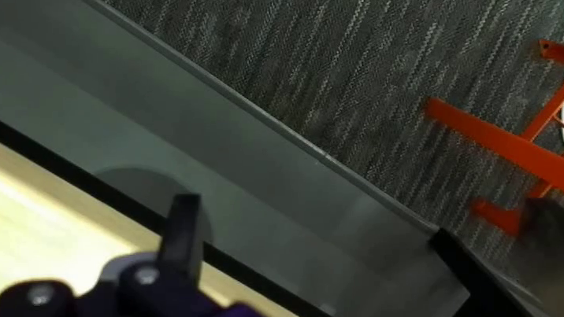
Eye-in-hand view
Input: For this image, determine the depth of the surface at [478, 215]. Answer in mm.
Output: 1364 mm
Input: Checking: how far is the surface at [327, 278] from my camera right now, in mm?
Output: 1379 mm
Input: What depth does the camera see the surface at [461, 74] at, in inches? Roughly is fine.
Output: 50 in
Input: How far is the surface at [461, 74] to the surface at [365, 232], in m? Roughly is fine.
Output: 0.42 m
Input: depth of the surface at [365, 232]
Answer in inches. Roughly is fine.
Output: 54 in
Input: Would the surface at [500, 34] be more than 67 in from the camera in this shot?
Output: no
